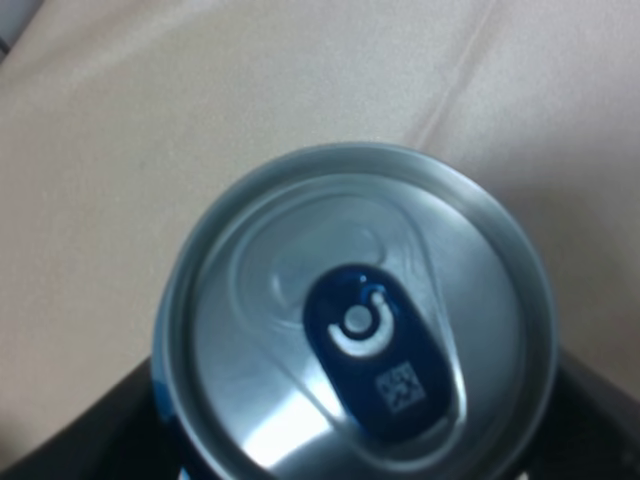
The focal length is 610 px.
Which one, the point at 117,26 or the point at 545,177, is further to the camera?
the point at 117,26

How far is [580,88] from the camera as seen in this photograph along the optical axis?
11.22 inches

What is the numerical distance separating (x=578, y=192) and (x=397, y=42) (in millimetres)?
111

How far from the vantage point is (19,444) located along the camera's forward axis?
0.270m

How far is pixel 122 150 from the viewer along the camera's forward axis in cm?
30.3

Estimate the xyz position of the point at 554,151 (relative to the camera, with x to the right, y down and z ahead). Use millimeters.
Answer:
(107, -39, 278)

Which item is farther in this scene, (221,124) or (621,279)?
(221,124)

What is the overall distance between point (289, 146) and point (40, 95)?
136mm

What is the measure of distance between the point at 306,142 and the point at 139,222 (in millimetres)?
89

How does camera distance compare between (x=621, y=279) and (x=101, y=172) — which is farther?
(x=101, y=172)

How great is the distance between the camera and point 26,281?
293 mm

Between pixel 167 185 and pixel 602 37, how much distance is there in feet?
0.718

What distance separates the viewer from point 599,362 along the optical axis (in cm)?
25.7

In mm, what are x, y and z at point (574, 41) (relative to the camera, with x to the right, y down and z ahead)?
(121, -93, 291)

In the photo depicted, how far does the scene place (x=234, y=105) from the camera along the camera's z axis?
301mm

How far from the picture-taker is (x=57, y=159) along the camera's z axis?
0.306 metres

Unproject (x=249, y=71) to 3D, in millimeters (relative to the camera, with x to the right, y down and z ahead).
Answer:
(-35, -83, 305)

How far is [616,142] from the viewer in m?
0.277

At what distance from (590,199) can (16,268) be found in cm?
26.9

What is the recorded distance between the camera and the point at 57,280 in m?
0.291

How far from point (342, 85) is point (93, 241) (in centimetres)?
14.2
